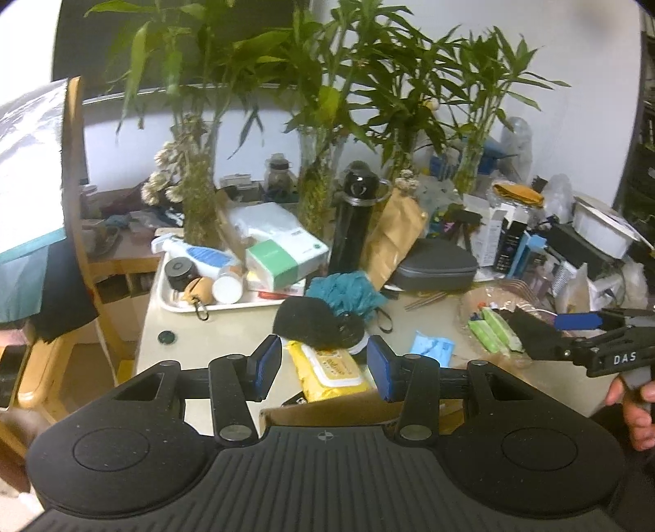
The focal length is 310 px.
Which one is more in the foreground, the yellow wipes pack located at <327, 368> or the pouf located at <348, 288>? The yellow wipes pack.
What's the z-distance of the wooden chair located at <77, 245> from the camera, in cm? 53.8 centimetres.
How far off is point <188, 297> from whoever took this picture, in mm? 483 millimetres.
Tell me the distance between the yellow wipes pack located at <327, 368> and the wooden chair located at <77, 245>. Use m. 0.633 metres.
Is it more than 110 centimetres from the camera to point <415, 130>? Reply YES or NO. NO.
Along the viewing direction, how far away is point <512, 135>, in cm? 114.6 centimetres.
